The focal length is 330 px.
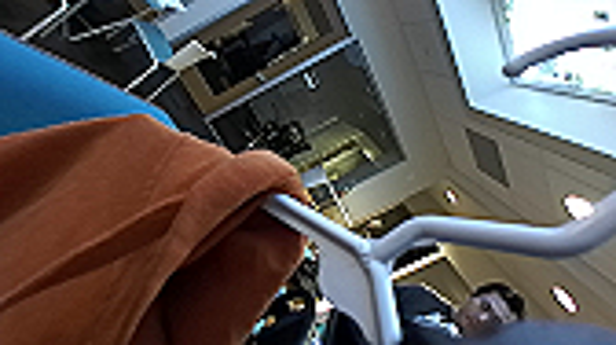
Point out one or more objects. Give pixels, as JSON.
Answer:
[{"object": "garment", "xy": [111, 229]}]

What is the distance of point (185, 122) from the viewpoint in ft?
10.234
